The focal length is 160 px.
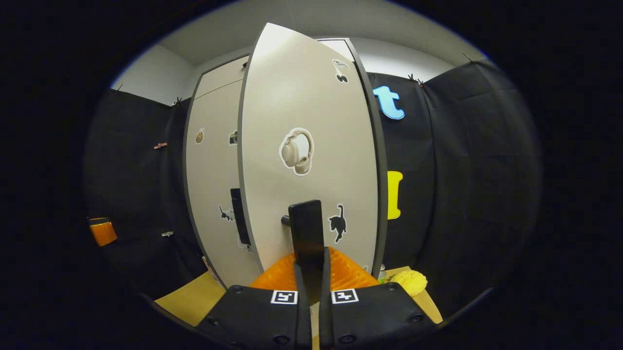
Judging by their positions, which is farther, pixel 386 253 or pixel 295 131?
pixel 386 253

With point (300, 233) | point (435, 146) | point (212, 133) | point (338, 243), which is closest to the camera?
point (300, 233)

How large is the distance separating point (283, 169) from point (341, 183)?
60 mm

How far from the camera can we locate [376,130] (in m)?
0.17

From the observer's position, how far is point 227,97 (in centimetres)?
20.0

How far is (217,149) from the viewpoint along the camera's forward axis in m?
0.21

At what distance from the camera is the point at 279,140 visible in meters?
0.12

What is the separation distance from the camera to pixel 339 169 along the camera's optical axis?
149 mm

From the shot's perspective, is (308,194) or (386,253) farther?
(386,253)

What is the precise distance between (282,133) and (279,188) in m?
0.05

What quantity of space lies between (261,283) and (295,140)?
12.6 cm

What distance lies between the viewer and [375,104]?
16.6 centimetres

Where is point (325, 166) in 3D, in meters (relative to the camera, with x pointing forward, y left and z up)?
(0.142, -0.012, 0.013)

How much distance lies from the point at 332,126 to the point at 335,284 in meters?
0.15

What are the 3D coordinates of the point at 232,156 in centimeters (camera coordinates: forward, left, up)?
(20.2, 11.5, 3.6)

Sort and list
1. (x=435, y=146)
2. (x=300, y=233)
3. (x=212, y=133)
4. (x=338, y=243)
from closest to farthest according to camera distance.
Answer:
(x=300, y=233) < (x=338, y=243) < (x=212, y=133) < (x=435, y=146)

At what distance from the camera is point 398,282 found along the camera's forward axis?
258 mm

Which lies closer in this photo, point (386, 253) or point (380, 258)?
point (380, 258)

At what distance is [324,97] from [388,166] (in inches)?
16.60

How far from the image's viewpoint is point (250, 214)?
4.18 inches

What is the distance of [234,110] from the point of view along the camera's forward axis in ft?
0.65

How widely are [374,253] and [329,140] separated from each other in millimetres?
178

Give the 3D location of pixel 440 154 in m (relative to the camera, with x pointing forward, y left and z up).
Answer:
(0.471, -0.518, 0.110)
